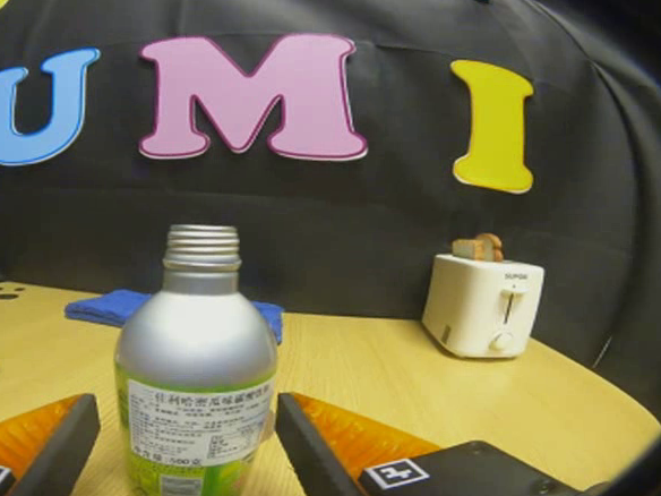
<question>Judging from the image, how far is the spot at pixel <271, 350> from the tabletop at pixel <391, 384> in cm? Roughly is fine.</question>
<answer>28 cm</answer>
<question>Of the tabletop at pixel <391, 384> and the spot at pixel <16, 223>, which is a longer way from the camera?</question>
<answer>The spot at pixel <16, 223> sits farther back.</answer>
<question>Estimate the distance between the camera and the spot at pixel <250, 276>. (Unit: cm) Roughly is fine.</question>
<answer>Roughly 60 cm from the viewpoint.</answer>
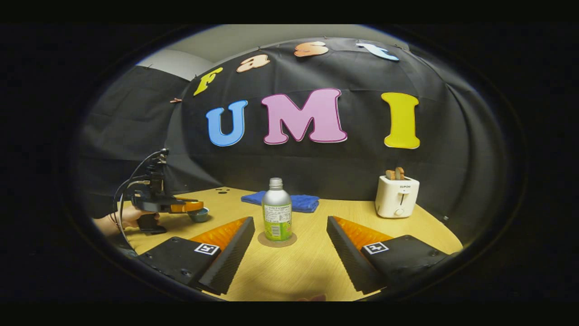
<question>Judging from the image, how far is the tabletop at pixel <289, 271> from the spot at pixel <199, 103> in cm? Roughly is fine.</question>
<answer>106 cm</answer>
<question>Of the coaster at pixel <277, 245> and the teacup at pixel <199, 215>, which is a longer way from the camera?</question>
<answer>The teacup sits farther back.</answer>
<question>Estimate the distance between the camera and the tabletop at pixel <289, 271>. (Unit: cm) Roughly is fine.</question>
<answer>Roughly 18 cm from the viewpoint.</answer>
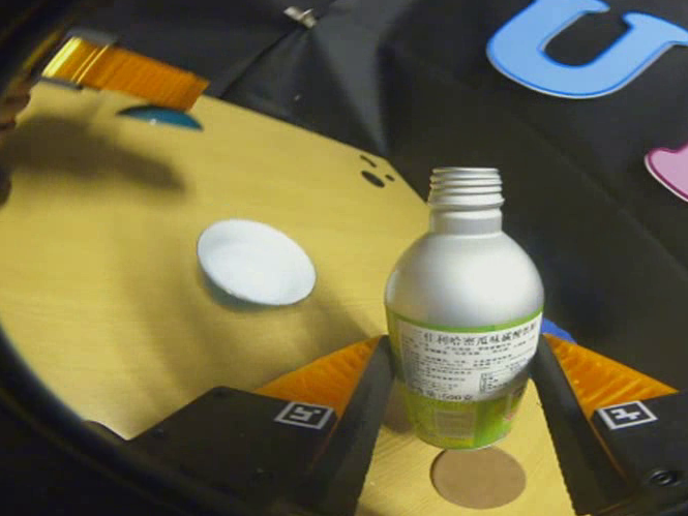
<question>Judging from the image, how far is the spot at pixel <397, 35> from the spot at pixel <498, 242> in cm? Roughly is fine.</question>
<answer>62 cm</answer>
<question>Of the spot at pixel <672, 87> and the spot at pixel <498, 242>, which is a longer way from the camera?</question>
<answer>The spot at pixel <672, 87> sits farther back.</answer>
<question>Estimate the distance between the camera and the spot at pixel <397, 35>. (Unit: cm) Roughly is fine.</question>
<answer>Roughly 47 cm from the viewpoint.</answer>
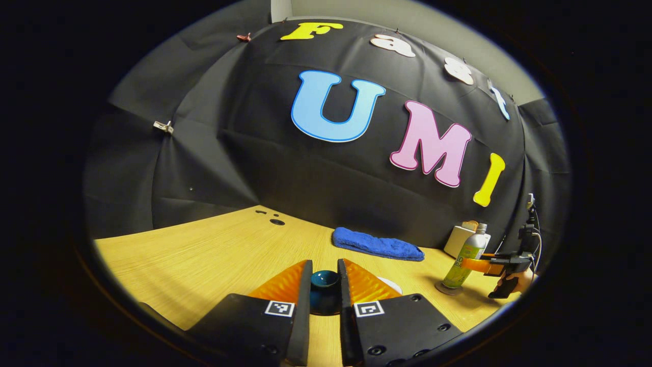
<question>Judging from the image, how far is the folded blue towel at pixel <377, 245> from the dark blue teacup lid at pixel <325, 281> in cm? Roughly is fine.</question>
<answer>49 cm</answer>
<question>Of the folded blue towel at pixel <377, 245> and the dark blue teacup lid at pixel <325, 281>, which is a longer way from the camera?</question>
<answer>The folded blue towel sits farther back.</answer>
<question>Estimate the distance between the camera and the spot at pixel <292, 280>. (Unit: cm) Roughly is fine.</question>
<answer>Roughly 10 cm from the viewpoint.</answer>
